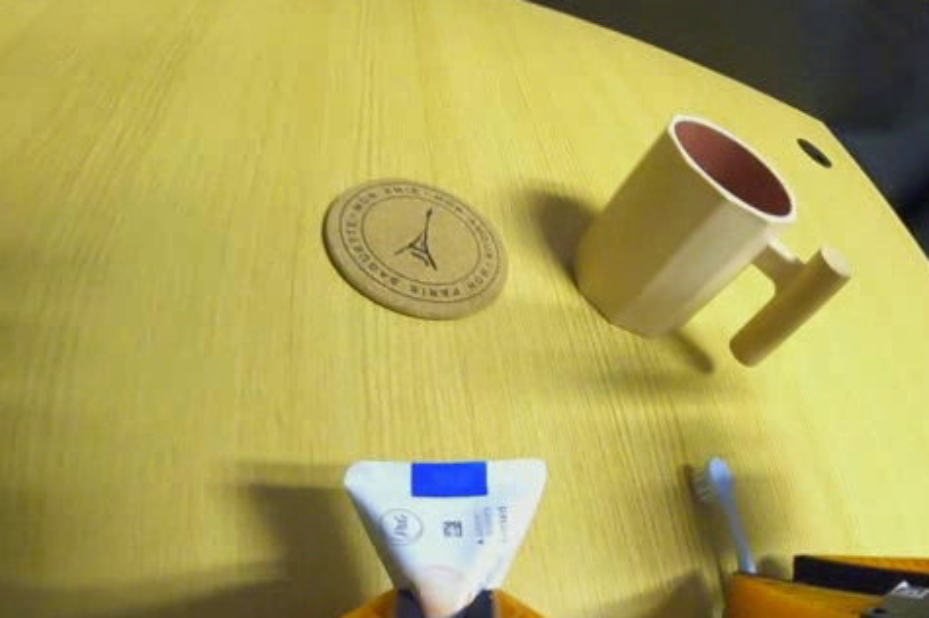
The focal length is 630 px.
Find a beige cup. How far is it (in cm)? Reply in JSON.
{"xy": [701, 206], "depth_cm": 25.0}
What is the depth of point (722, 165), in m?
0.294
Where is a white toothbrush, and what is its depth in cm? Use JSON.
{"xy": [710, 480], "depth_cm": 26.0}
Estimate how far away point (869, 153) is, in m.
0.741
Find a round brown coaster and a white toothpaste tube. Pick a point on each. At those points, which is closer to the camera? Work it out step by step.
Round brown coaster: at (415, 245), depth ~ 29.0 cm
White toothpaste tube: at (441, 509), depth ~ 13.9 cm
Depths: 13.9 < 29.0
Answer: white toothpaste tube
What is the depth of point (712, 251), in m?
0.262
